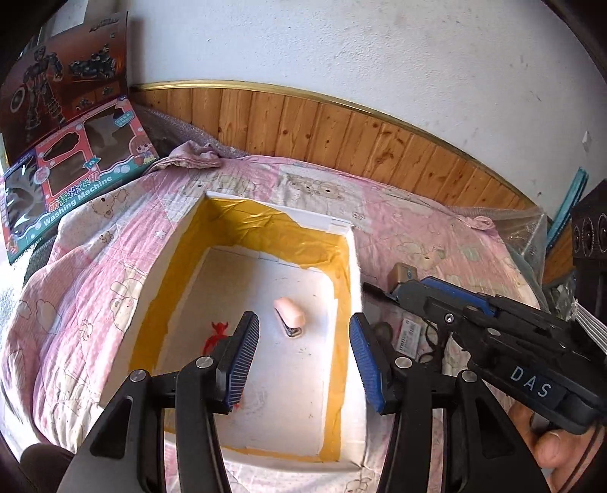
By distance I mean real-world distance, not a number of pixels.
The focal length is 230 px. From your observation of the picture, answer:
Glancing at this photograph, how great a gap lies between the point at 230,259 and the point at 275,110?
1.436 ft

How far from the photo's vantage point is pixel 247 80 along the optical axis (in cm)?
48.3

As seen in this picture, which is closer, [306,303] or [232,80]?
[306,303]

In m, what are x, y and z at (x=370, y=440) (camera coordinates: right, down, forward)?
(0.089, 0.245, 0.231)

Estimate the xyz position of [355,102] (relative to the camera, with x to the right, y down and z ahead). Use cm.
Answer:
(14.0, -41.7, 51.7)

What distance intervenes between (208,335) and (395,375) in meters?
0.281

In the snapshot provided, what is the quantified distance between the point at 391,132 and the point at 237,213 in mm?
509

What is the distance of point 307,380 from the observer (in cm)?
28.1

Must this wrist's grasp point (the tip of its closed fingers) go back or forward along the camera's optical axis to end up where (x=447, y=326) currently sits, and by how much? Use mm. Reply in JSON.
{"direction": "back", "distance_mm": 25}

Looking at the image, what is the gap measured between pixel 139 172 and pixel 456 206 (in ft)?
3.272

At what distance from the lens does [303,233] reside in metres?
0.352

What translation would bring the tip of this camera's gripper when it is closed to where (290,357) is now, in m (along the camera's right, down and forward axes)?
(-0.018, 0.103, 0.169)

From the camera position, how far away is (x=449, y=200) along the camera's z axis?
27.41 inches

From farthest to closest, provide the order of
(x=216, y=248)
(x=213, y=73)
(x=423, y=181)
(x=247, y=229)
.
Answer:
(x=423, y=181) → (x=213, y=73) → (x=216, y=248) → (x=247, y=229)

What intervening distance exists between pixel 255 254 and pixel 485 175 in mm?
798

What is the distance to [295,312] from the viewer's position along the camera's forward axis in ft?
1.000

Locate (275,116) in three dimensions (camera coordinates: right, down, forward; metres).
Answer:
(-0.077, -0.388, 0.558)

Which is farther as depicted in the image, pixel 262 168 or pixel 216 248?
pixel 262 168

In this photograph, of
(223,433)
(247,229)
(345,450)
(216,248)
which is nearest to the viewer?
(345,450)

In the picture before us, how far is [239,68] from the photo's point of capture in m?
0.454

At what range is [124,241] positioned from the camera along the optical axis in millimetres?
356

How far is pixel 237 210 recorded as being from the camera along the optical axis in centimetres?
32.7

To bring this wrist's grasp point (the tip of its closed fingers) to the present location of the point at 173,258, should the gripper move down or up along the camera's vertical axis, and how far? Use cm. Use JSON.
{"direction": "up", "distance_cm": 3.3}

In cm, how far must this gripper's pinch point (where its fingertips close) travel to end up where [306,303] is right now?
23.8

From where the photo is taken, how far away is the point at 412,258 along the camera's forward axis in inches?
19.70

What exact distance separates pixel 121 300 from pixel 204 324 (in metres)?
0.151

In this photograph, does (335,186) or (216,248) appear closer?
(216,248)
